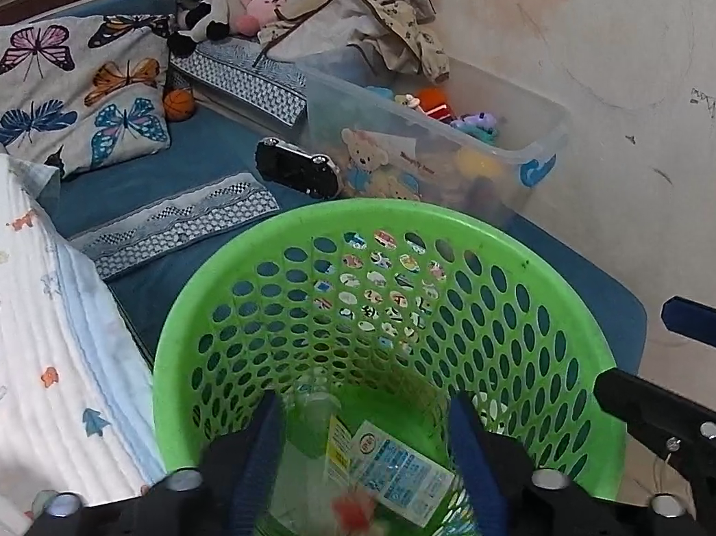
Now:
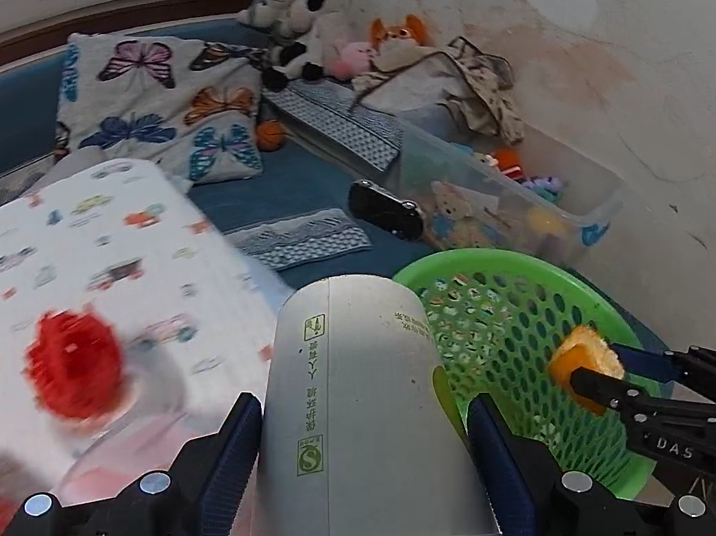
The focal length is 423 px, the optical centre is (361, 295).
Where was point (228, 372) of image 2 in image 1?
[11, 405]
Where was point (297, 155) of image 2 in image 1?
[208, 121]
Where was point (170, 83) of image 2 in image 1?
[68, 65]
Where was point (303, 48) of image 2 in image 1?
[208, 8]
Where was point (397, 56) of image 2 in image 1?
[303, 1]
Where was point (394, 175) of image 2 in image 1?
[306, 129]
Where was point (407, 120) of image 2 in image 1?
[313, 66]
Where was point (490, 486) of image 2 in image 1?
on the gripper
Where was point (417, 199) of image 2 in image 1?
[330, 152]
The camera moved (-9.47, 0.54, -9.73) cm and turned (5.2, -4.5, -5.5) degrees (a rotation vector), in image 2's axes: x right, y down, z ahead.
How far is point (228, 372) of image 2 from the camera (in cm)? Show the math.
Match in image 1: (11, 405)
Lens distortion: too large to triangulate
Estimated depth ≈ 27.5 cm
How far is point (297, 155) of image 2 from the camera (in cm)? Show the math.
Match in image 1: (208, 121)
Lens distortion: too large to triangulate
Estimated depth ≈ 115.0 cm
